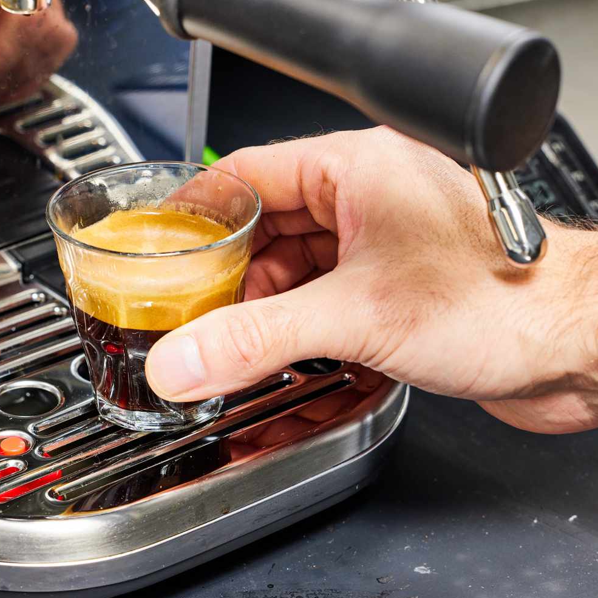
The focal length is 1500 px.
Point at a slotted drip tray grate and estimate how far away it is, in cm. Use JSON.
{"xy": [24, 398], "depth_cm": 47.8}
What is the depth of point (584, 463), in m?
0.499
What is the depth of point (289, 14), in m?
0.358
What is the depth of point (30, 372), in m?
0.482
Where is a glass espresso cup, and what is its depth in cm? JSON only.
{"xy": [149, 271], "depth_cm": 42.0}
